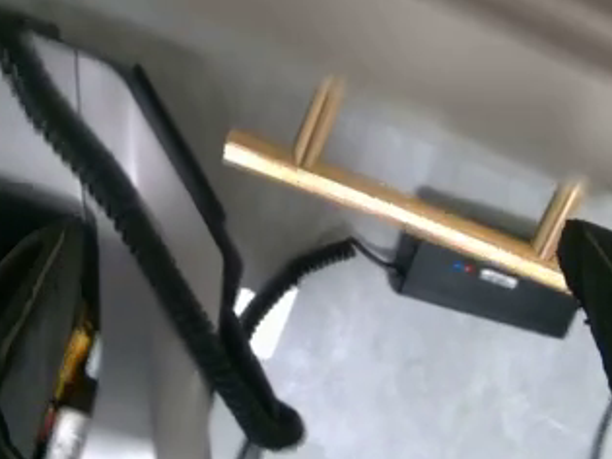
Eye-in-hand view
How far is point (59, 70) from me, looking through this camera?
Approximately 41.9 centimeters.
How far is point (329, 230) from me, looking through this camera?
Approximately 74.8 centimeters.
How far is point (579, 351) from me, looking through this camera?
Approximately 83.8 centimeters.
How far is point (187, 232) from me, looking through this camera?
Approximately 46.6 centimeters.
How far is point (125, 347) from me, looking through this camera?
Approximately 47.9 centimeters.
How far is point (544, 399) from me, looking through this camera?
Approximately 86.7 centimeters.
